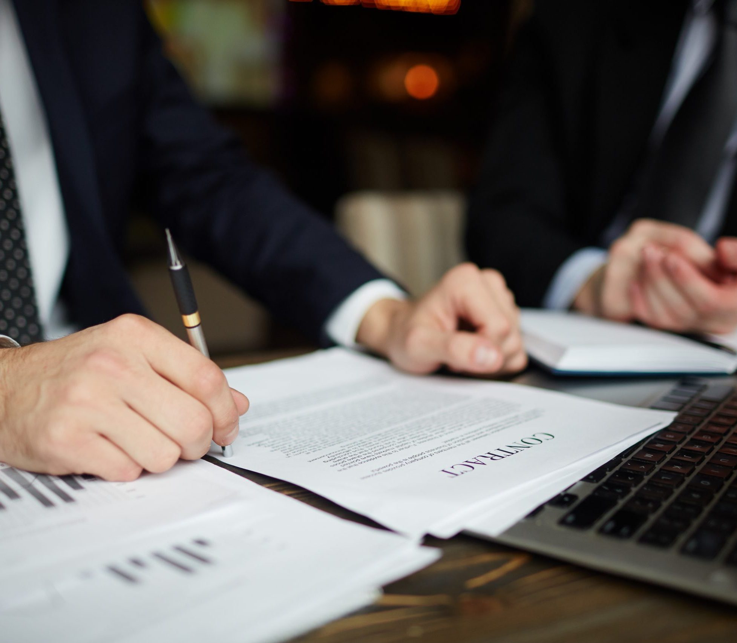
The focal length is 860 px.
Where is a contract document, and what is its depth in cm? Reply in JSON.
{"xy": [418, 437], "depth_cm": 49.6}
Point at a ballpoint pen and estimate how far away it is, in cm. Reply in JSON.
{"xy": [188, 307], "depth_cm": 48.5}
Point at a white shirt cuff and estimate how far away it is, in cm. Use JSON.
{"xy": [359, 310], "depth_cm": 74.5}
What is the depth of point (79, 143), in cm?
69.4
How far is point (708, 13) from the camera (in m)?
1.043
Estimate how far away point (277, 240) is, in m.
0.814
